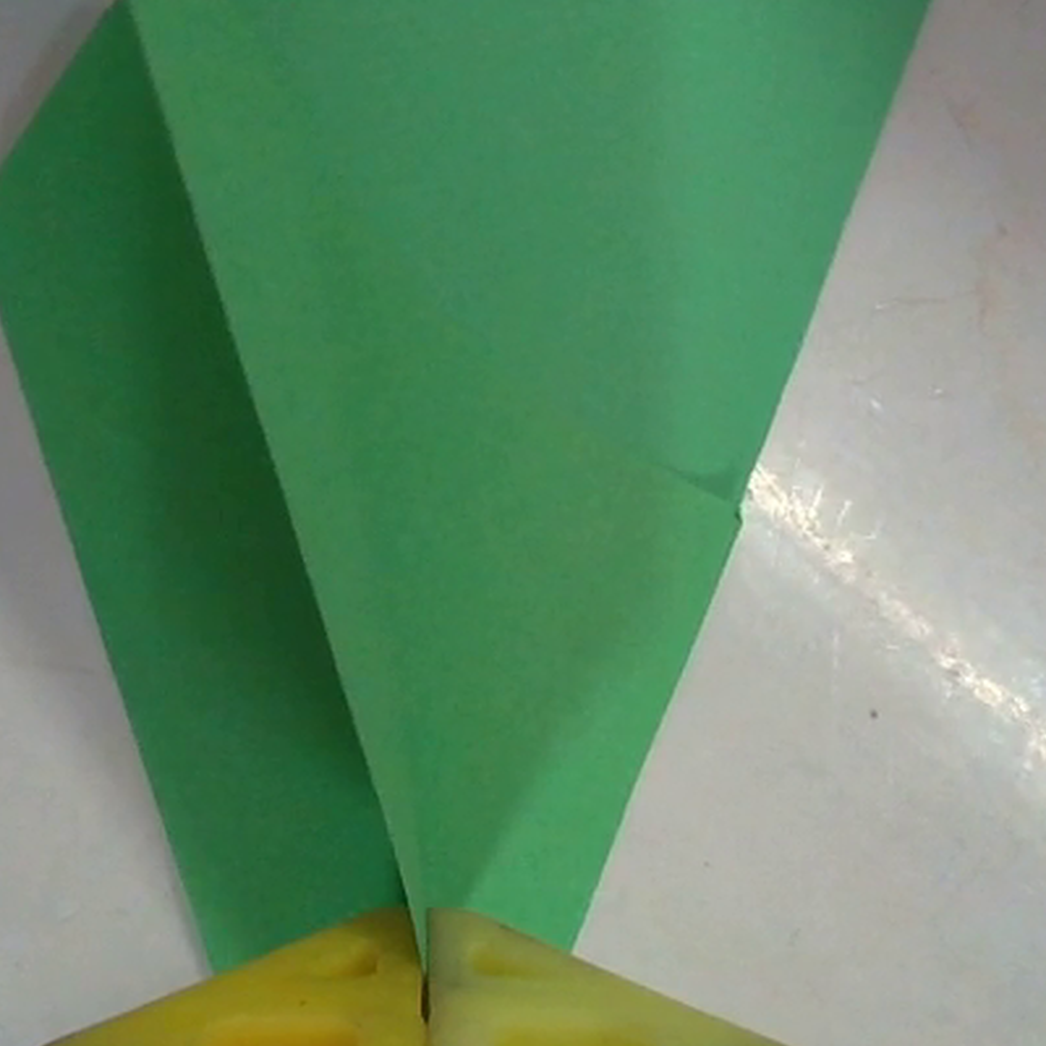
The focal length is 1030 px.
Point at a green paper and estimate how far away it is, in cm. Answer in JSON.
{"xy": [92, 260], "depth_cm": 12.4}
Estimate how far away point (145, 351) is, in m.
0.12
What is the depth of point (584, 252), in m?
0.12
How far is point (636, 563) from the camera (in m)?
0.11
